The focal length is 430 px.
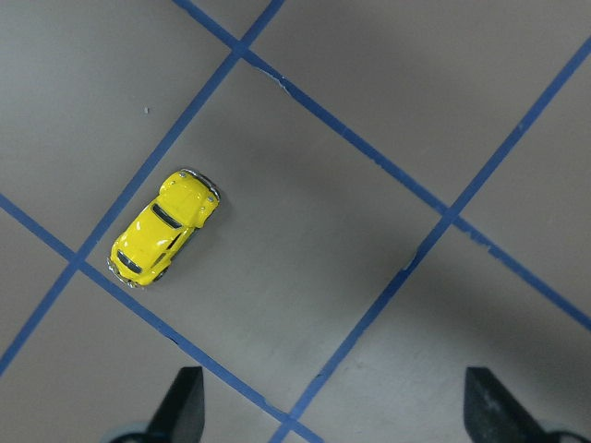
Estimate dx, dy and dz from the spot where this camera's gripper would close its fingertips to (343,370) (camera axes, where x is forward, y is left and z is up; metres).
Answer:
(0.230, -0.029, -0.077)

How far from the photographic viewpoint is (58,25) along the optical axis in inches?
14.81

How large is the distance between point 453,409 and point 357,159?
0.803 ft

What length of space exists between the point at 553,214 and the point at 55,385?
1.565 ft

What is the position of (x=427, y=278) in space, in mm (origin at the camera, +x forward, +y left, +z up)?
(386, -116, -50)

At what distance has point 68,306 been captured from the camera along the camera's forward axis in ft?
1.272

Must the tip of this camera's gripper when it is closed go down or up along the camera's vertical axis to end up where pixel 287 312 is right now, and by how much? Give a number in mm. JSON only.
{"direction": "down", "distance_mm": 23}

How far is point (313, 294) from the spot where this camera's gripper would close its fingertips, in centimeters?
22.7

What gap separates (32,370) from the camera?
0.390 m

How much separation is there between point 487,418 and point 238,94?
323 mm

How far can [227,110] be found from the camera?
37.9 centimetres

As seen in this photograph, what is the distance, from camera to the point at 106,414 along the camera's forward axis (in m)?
0.392

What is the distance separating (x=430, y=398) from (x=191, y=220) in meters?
0.268

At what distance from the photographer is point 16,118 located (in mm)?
380

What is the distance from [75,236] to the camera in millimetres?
385

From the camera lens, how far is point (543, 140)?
0.380 meters

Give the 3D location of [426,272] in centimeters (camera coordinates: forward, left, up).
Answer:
(38.6, -11.5, -4.5)

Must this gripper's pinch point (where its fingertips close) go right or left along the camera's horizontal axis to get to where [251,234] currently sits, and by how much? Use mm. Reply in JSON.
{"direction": "left", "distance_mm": 54}

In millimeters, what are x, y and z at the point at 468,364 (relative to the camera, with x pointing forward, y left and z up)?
(390, -155, -129)

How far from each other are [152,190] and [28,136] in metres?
0.121

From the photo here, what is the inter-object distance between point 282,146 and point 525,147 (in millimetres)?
217

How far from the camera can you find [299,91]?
379mm
